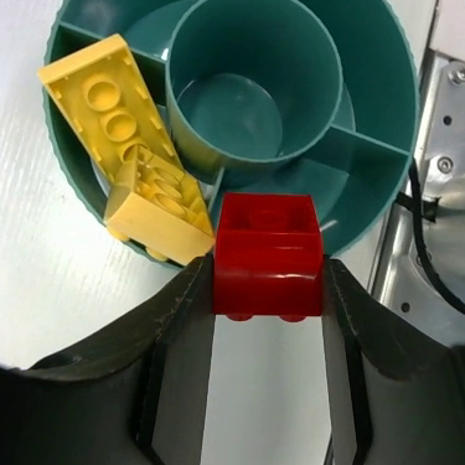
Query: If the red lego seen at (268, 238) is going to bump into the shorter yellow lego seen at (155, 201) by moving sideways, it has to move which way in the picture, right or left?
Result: left
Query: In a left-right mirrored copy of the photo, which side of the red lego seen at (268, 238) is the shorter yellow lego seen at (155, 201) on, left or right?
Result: right
